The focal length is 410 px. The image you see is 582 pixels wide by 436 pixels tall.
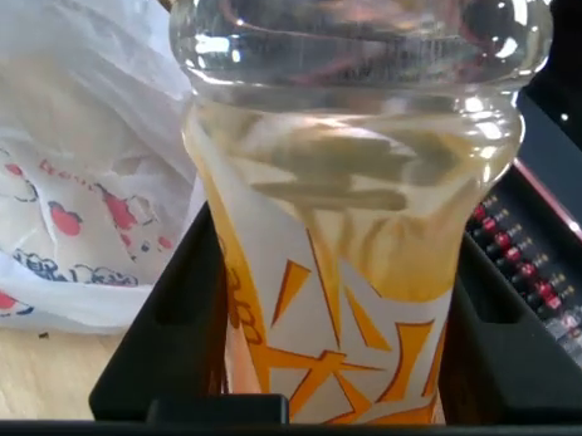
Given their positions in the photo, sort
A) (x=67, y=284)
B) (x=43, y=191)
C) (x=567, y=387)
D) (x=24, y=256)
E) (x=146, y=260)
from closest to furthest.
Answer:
1. (x=567, y=387)
2. (x=67, y=284)
3. (x=24, y=256)
4. (x=43, y=191)
5. (x=146, y=260)

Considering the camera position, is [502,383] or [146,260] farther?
[146,260]

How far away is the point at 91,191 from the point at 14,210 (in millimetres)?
86

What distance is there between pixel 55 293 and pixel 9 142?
0.579 ft

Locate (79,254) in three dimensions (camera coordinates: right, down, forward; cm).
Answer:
(-16.5, 2.9, 31.9)

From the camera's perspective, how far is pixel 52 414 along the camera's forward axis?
0.738 ft

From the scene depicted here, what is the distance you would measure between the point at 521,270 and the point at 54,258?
1.887 m

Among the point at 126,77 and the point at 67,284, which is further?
the point at 126,77

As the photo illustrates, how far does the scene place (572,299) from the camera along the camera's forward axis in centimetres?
169.7

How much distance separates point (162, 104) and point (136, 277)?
17.0 cm

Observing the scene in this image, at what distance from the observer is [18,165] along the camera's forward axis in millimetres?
327

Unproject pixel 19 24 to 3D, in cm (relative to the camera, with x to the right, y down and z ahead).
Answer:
(-22.8, -16.3, 34.2)

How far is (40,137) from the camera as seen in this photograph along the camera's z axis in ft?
1.215

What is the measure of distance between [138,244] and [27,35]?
0.206m

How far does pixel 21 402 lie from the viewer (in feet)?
0.710

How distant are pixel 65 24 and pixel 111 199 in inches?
6.32

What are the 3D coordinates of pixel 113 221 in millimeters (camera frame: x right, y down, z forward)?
(-164, 4, 379)

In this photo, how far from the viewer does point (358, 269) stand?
7.9cm

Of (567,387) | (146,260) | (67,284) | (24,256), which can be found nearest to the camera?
(567,387)

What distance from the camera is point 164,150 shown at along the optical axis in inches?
18.08

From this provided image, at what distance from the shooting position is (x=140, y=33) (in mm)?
368

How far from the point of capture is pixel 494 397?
6.7 centimetres

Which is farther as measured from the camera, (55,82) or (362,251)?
(55,82)
